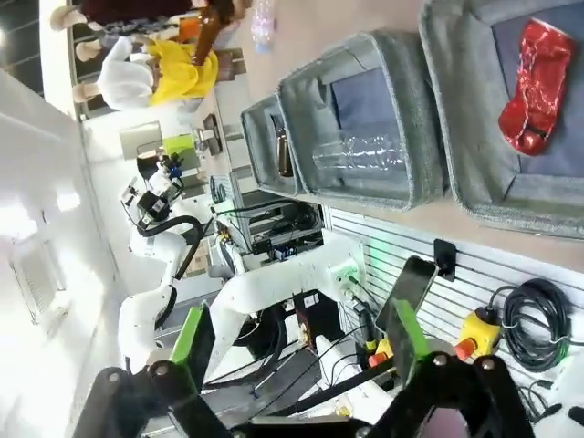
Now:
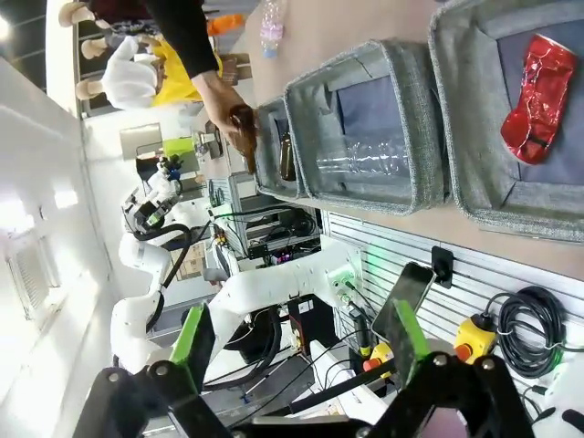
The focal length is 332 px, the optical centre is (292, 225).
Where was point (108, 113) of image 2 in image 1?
[106, 114]
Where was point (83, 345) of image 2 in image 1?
[91, 347]
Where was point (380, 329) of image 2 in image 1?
[382, 326]
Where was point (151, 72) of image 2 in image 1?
[146, 71]
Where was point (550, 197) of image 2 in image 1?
[553, 190]
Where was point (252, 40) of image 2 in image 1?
[244, 35]
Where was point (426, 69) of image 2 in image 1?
[419, 60]
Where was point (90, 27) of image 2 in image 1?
[83, 30]
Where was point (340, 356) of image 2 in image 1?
[346, 350]
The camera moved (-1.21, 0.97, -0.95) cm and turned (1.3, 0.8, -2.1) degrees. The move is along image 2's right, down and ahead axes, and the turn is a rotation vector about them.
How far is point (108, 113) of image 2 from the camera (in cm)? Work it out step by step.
Same point in image 1: (106, 114)
Lens distortion: too large to triangulate
Estimated depth ≈ 487.1 cm
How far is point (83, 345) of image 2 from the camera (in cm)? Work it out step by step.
Same point in image 1: (91, 347)
Lens distortion: too large to triangulate
Estimated depth ≈ 264.1 cm
